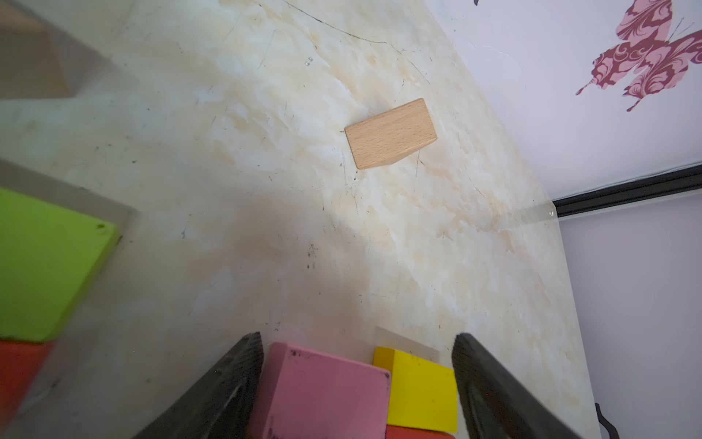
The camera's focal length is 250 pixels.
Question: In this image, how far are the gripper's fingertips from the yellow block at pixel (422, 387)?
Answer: I'd put it at 0.069 m.

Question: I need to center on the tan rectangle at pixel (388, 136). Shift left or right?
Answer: Right, judging by the image.

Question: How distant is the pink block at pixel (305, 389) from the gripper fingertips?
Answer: About 0.021 m.

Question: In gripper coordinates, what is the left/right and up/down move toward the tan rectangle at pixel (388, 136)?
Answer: Go 0.024 m right and 0.056 m up.

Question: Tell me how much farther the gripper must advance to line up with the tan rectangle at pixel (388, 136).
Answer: Still 0.104 m.

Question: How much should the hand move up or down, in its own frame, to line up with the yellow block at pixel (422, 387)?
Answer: You'd move 0.054 m down.

